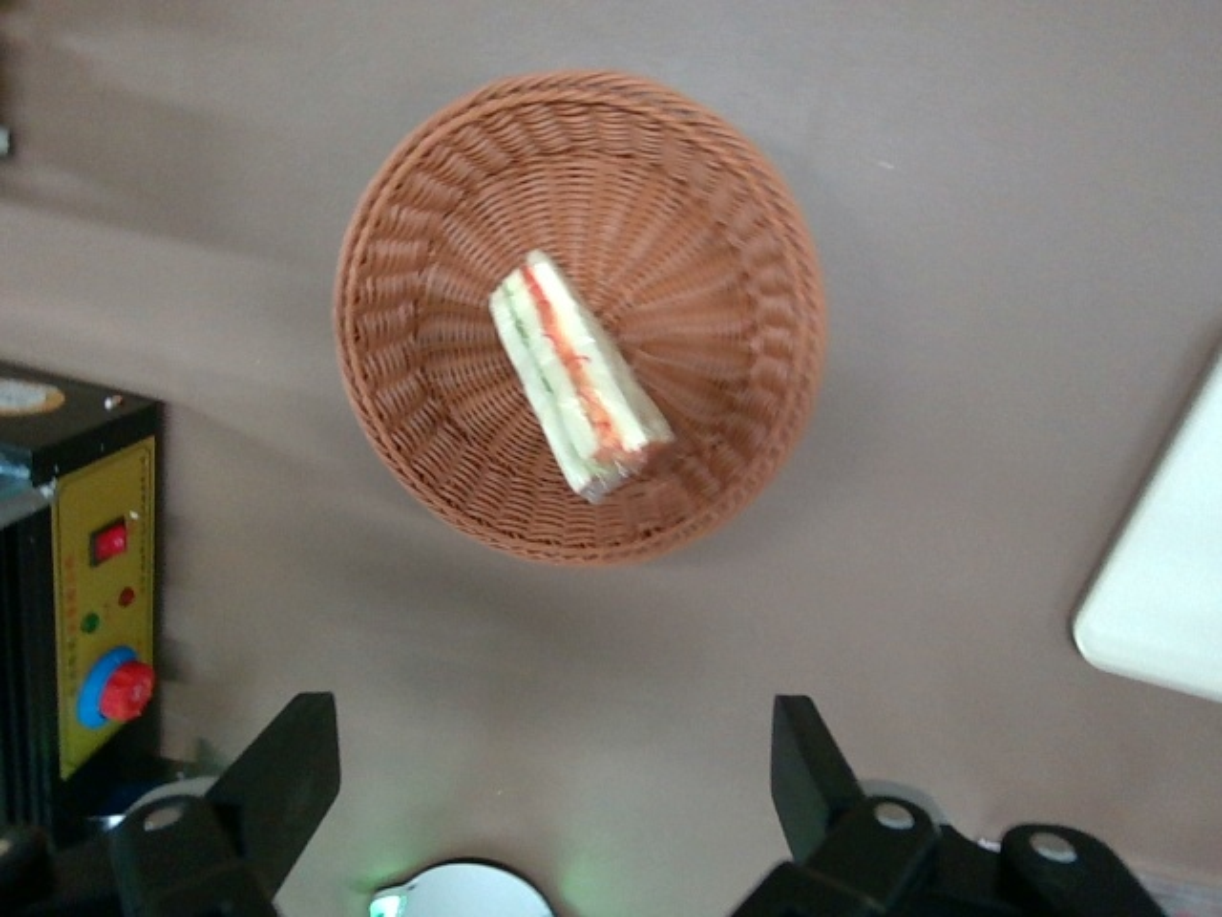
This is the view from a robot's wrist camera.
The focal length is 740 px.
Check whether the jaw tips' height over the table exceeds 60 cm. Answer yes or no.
no
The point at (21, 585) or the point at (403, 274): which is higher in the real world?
The point at (21, 585) is higher.
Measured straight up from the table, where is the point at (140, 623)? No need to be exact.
It's 3 cm up.
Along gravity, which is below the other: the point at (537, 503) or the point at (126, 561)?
It's the point at (537, 503).
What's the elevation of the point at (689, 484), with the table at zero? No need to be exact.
Its height is 3 cm.
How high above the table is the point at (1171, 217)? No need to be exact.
Its height is 0 cm.
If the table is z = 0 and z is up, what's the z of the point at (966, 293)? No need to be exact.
It's 0 cm up.
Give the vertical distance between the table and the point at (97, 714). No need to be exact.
It's 9 cm up.
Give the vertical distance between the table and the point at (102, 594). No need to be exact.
It's 7 cm up.
